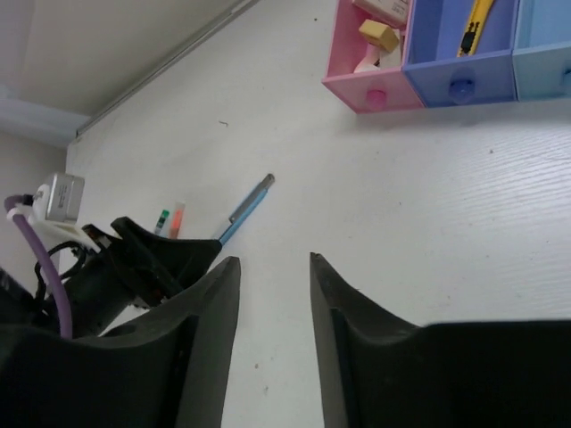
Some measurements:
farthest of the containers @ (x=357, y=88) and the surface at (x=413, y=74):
The containers @ (x=357, y=88)
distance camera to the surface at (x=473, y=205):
11.7 in
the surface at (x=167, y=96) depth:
23.8 in
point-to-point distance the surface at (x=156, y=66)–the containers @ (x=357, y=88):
19.2 in
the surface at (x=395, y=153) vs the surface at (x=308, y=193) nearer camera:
The surface at (x=395, y=153)
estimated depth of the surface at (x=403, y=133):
13.6 in
